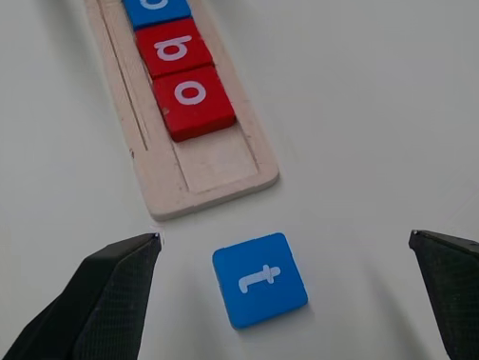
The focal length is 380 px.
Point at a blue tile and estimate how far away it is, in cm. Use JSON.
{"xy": [258, 273], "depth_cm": 15.0}
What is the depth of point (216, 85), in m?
0.180
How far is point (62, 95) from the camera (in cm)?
18.0
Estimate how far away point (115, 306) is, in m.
0.072
